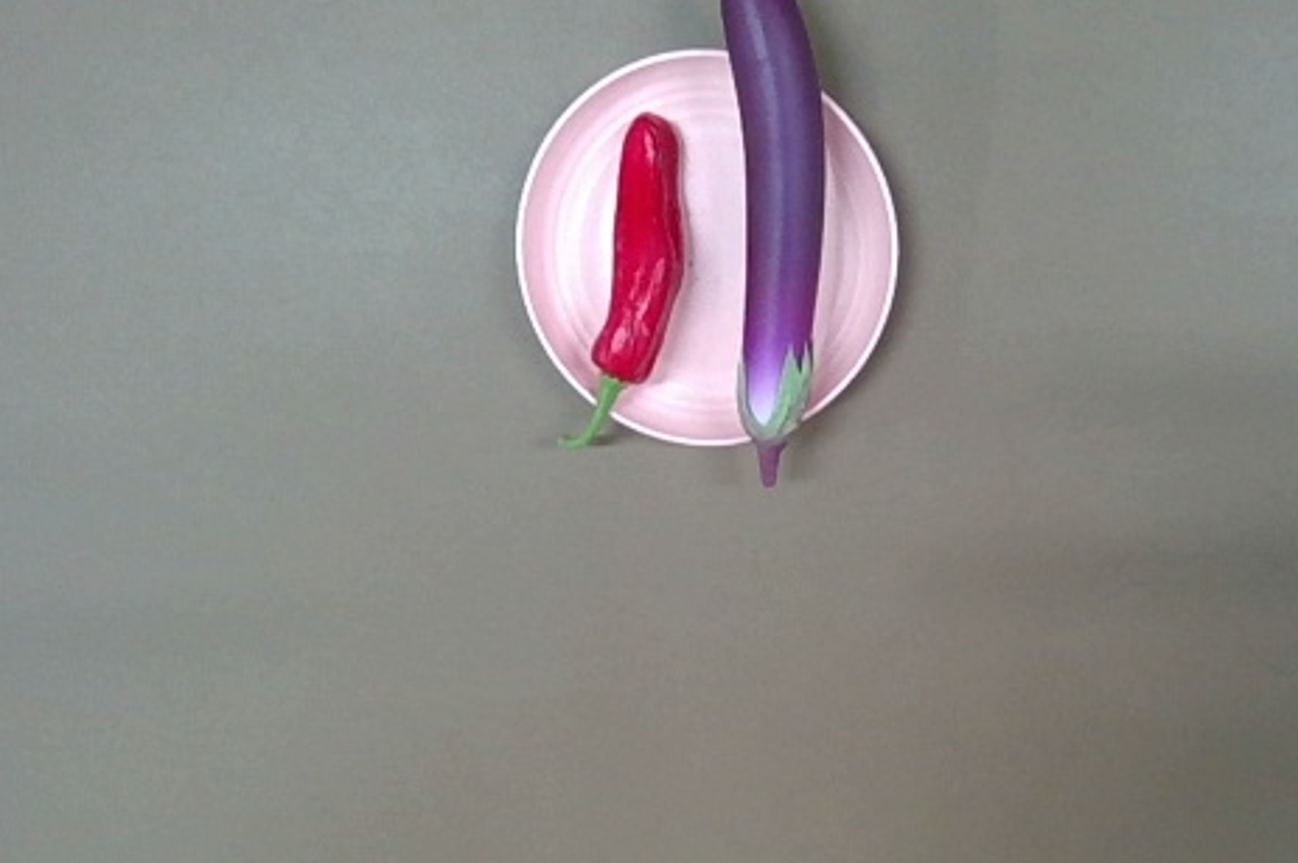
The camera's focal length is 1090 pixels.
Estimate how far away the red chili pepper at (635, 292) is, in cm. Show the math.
True size ≈ 14.5 cm
Opposite edges: (612, 404), (670, 124)
Apparent size = √((670 - 612)² + (404 - 124)²) = 286 px
Depth = focal length × true size / apparent size = 1090 × 14.5 / 286 = 55.3 cm
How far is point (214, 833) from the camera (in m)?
0.693
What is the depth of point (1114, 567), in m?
0.624
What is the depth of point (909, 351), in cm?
59.5
